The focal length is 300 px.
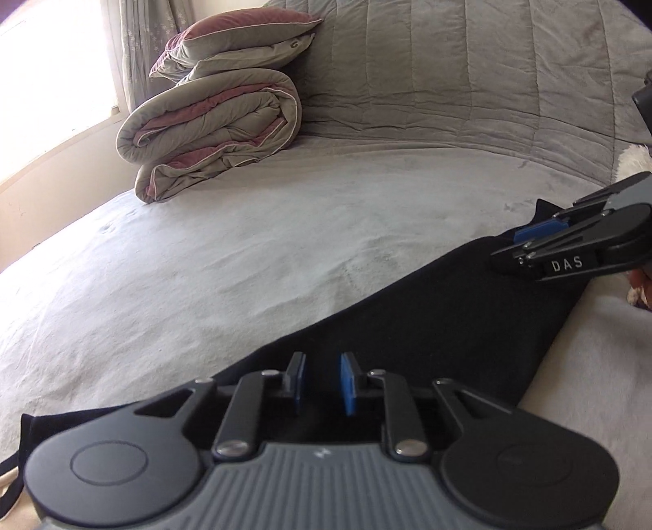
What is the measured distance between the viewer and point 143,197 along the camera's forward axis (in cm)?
69.3

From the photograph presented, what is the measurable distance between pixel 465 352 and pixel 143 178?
32.11 inches

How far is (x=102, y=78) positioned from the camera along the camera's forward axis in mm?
1413

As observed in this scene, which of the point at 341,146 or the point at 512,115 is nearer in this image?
the point at 512,115

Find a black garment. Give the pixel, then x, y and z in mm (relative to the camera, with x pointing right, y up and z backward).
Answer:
(428,309), at (68, -14, -186)

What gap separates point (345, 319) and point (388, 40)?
688 mm

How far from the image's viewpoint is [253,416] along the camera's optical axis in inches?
2.81

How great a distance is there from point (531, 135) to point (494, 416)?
0.495 metres

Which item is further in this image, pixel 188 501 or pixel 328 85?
pixel 328 85

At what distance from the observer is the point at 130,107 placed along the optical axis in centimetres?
147.4

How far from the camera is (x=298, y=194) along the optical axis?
0.427 m

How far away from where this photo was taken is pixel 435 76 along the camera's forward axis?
477mm

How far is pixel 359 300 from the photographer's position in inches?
8.99

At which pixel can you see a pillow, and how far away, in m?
(241, 41), 0.606 m

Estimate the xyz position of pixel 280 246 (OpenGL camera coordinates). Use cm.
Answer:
(-4.3, 4.3, -31.7)

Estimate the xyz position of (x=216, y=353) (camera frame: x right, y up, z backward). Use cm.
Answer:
(-7.5, -4.7, -20.7)

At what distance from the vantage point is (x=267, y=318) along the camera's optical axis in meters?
0.229

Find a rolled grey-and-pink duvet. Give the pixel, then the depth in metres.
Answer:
(212, 134), 0.689 metres

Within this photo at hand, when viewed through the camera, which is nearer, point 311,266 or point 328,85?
point 311,266

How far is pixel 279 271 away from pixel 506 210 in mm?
255

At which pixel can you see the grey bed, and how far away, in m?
(245, 253), 0.320 m
